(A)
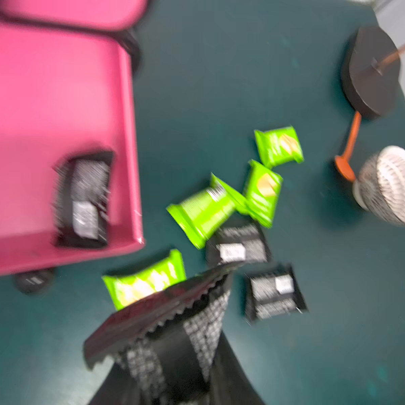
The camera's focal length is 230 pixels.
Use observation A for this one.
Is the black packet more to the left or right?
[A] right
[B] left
B
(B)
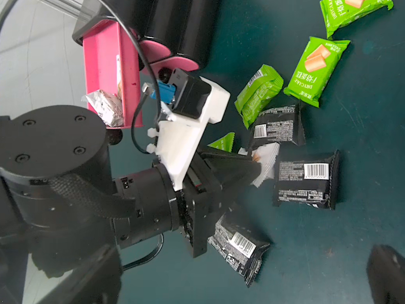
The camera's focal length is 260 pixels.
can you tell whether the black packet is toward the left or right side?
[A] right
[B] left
A
